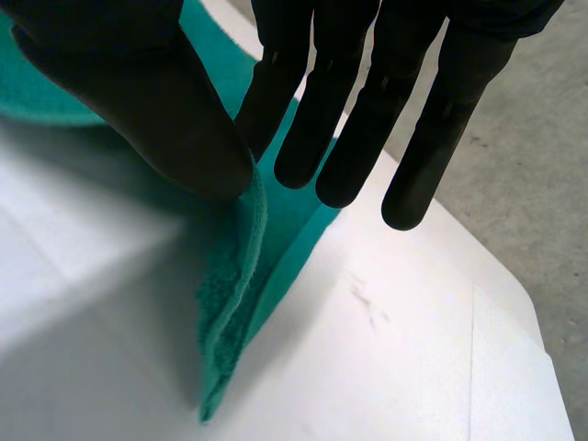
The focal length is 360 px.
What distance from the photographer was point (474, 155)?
0.56m

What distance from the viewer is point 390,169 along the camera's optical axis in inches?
21.25

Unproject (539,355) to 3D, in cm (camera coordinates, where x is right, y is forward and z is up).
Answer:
(28.6, 41.1, -15.8)

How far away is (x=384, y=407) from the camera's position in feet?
0.69

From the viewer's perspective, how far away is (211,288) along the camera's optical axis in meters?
0.18

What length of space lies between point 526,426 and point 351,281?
0.622 ft

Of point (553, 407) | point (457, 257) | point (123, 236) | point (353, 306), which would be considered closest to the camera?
point (123, 236)

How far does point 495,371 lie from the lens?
0.32 metres

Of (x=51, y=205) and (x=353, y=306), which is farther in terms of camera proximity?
(x=353, y=306)

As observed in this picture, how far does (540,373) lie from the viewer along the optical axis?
37.7 centimetres

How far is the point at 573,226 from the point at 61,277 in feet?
2.09

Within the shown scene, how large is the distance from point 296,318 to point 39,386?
128mm

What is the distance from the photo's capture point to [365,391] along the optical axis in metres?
0.21

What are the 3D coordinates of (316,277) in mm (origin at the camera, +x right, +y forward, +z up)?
(18, 251, -42)

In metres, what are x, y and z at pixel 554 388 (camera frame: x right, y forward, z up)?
(0.275, 0.374, -0.178)

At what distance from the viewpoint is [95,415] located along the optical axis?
125 millimetres

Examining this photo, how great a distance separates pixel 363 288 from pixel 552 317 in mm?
488

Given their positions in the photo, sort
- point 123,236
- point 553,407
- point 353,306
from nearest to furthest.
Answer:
point 123,236
point 353,306
point 553,407

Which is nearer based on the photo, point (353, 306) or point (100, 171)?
point (100, 171)

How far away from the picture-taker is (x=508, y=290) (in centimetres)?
50.6

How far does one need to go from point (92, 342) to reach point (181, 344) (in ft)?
0.12

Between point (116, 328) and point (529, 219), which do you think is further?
point (529, 219)

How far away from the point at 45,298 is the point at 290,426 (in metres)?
0.12
